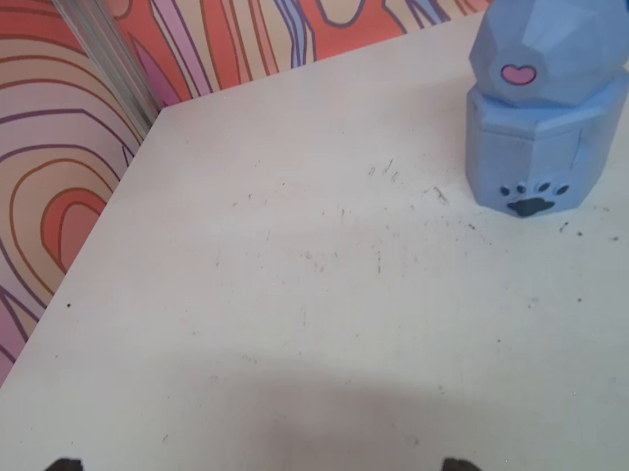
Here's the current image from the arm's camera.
The depth of point (13, 282) is 0.310 metres.
The distance between the lens and point (566, 397) is 0.161 metres.
The camera sees point (508, 468) at a depth of 0.150 metres.
